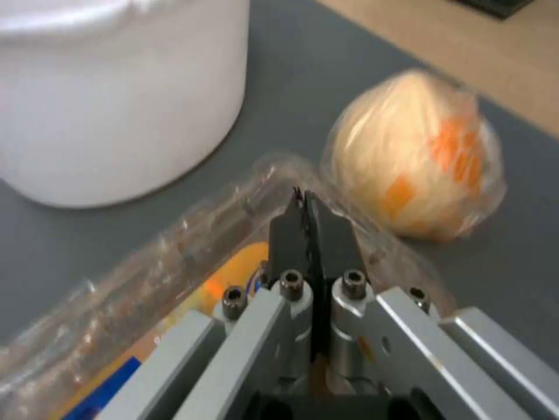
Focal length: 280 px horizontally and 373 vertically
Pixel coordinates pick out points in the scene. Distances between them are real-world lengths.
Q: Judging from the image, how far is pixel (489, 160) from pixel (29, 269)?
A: About 255 mm, straight-line.
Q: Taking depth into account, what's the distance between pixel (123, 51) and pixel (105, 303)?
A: Around 93 mm.
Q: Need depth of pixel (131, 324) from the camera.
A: 139 mm or so.
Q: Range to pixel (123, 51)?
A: Pixel (123, 51) sits about 129 mm away.
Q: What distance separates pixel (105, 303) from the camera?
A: It's roughly 144 mm from the lens.
